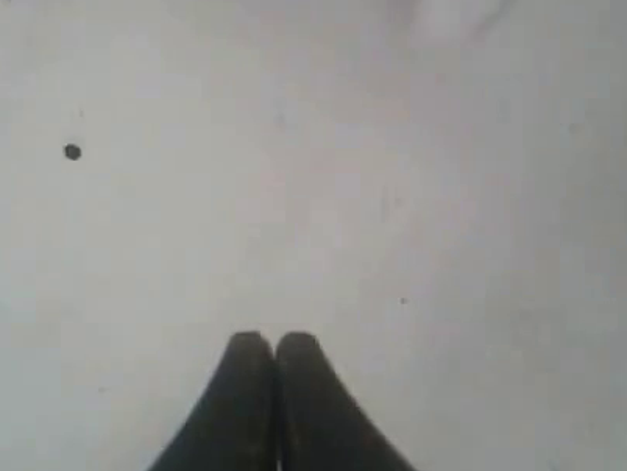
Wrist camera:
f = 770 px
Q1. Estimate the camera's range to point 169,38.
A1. roughly 7.1 in

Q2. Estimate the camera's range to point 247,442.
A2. roughly 3.4 in

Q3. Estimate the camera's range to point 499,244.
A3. roughly 7.6 in

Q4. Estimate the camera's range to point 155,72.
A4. roughly 7.1 in

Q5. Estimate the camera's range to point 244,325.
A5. roughly 7.7 in

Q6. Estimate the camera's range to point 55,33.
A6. roughly 7.0 in

